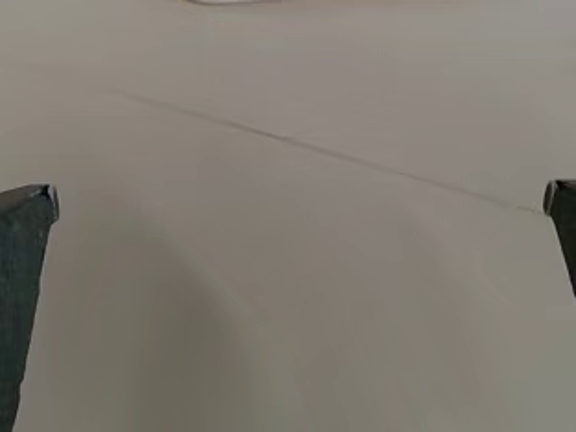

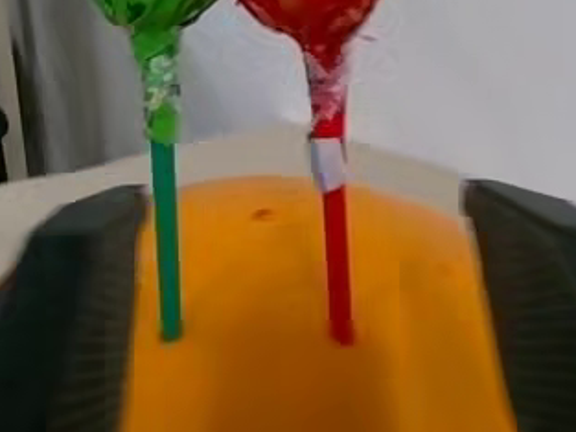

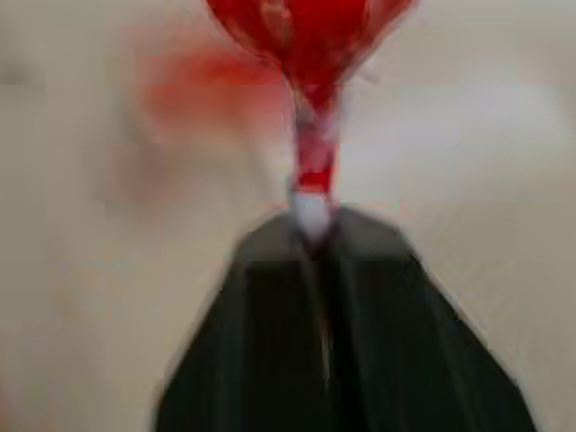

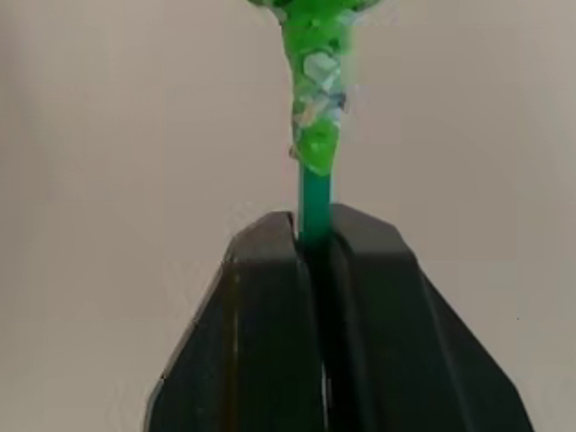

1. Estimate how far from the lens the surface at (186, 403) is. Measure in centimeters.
Estimated at 6.4 cm.
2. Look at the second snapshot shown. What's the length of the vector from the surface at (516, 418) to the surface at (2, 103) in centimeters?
Looks like 104.3 cm.
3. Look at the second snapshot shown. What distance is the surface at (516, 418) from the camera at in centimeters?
It's roughly 8.8 cm from the lens.
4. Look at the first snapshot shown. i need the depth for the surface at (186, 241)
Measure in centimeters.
It's about 17.7 cm away.
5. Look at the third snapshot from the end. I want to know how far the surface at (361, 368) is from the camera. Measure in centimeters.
It's 12.6 cm away.
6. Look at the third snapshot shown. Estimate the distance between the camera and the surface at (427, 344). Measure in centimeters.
6.9 cm.
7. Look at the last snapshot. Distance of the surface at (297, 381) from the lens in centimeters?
Close to 6.4 cm.
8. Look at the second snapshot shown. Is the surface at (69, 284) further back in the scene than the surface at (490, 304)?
No.
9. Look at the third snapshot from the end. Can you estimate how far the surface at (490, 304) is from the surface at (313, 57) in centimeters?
Close to 4.3 cm.
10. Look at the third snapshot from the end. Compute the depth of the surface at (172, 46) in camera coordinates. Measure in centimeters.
Looks like 11.1 cm.
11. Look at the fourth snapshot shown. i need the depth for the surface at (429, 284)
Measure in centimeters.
Roughly 7.6 cm from the viewpoint.
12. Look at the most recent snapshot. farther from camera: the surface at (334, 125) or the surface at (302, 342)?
That would be the surface at (334, 125).
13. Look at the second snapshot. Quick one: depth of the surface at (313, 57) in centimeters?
Somewhere near 10.5 cm.
